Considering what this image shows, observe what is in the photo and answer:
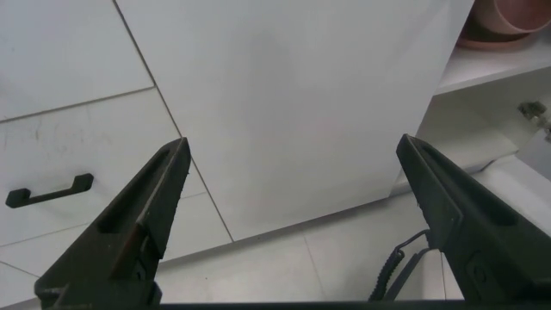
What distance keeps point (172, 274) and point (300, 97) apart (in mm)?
579

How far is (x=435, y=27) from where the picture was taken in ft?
1.094

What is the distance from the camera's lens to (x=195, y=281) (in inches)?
27.01

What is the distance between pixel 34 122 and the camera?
0.939 ft

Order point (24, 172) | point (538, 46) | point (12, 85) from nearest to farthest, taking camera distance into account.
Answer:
point (12, 85) → point (24, 172) → point (538, 46)

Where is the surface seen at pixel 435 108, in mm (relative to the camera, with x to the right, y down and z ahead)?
(465, -143, 801)

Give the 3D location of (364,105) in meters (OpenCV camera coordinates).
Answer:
(0.131, -0.077, 0.405)

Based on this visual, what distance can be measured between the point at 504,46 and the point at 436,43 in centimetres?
26.3

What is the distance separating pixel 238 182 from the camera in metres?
0.462

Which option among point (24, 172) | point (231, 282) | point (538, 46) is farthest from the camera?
point (231, 282)

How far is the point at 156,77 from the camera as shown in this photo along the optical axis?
0.284m

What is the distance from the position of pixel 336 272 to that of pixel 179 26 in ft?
2.054

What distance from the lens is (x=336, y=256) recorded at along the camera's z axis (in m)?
0.699

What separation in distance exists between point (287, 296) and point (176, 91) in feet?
1.782

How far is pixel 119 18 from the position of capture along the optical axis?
23.5cm

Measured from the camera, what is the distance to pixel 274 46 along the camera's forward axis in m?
0.294

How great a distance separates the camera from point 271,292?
0.657m

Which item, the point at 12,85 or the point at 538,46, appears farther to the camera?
the point at 538,46

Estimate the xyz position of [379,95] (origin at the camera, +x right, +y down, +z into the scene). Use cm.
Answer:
(14.9, -9.0, 39.7)

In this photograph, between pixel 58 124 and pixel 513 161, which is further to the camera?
pixel 513 161

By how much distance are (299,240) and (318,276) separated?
10.1 cm

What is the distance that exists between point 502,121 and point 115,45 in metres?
0.872

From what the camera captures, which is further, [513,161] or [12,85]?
[513,161]
